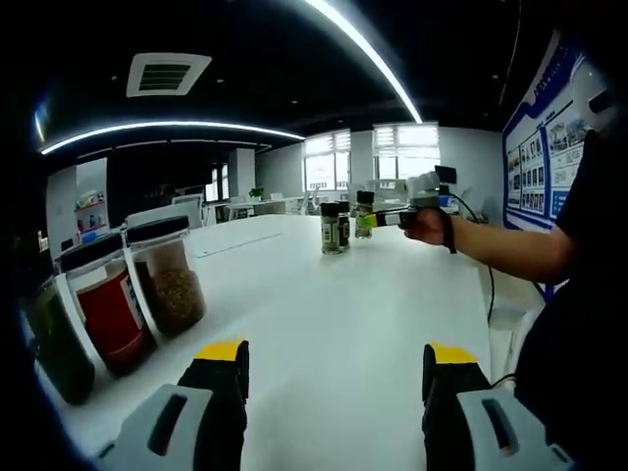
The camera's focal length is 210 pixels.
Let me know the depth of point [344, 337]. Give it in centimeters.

around 18.5 centimeters

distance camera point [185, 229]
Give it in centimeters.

around 18.6 centimeters

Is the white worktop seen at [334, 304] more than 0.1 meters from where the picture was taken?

yes

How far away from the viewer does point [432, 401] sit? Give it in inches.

around 2.4 inches

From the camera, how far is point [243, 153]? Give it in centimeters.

around 563.8 centimeters

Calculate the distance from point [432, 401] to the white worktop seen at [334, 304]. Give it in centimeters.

around 18.8 centimeters

